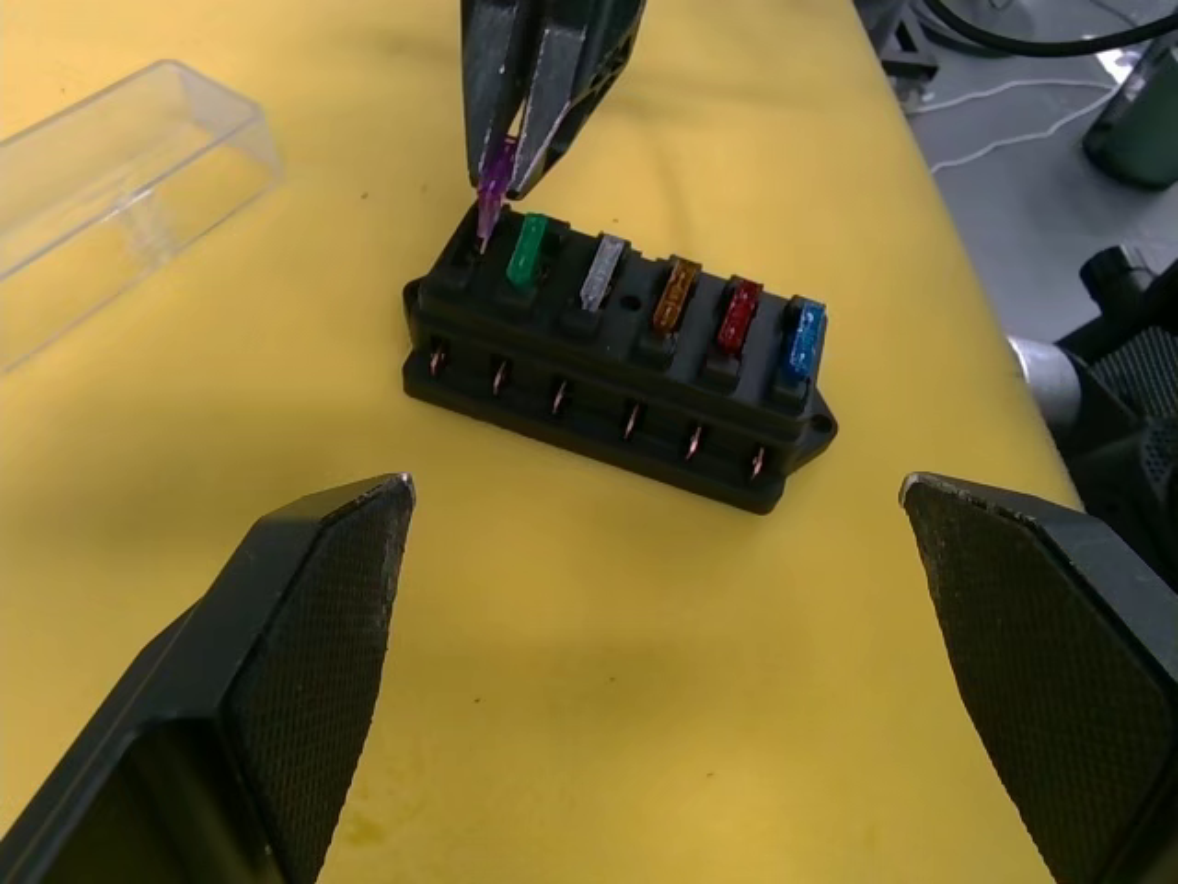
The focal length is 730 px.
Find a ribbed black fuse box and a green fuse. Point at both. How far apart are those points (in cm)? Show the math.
Ribbed black fuse box: pixel (672, 372), depth: about 16.0 cm
Green fuse: pixel (525, 258), depth: about 16.2 cm
Offset in the image plane: about 4.1 cm
Depth offset = 16.2 - 16.0 = 0.2 cm
Straight-line distance = sqrt(offset in the image plane^2 + depth offset^2) = sqrt(4.1^2 + 0.2^2) = 4.1 cm
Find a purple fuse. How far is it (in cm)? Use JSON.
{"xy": [497, 174], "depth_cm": 14.8}
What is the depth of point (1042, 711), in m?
0.072
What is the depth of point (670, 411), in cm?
16.3
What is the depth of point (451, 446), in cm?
17.4
